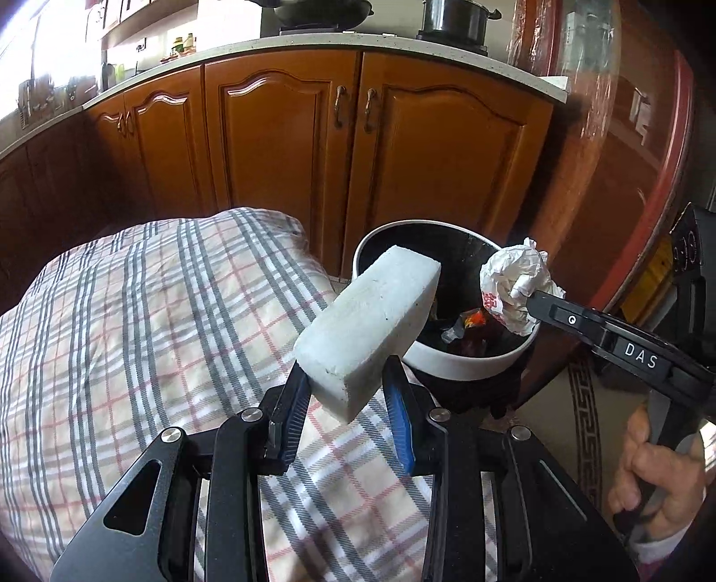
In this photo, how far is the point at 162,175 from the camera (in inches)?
31.82

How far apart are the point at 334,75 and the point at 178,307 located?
1.940 feet

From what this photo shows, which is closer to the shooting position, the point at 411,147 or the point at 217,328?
the point at 217,328

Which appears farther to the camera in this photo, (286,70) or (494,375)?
(286,70)

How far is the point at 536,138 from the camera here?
17.37 inches

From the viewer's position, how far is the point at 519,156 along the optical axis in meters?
0.487

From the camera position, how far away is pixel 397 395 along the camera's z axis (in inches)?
3.49

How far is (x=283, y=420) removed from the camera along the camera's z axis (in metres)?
0.076

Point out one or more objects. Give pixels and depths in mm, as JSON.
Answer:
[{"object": "plaid tablecloth", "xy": [134, 323], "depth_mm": 210}, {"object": "white foam block", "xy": [372, 331], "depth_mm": 100}, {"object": "crumpled paper", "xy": [515, 282], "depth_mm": 157}, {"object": "trash bin", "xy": [465, 362], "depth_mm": 187}]

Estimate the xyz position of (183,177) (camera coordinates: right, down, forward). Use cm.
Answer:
(-56.9, -41.4, 79.4)

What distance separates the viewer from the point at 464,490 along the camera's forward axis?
0.152 ft

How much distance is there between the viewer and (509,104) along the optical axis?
418mm

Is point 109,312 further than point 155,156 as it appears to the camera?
No

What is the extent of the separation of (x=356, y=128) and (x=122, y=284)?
0.580 meters

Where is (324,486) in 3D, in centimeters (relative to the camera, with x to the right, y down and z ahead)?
(-1.2, 11.5, 13.6)

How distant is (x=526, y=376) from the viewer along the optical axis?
1.489 ft

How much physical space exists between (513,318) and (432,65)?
570 mm

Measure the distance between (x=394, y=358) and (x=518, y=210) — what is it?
67.4 cm
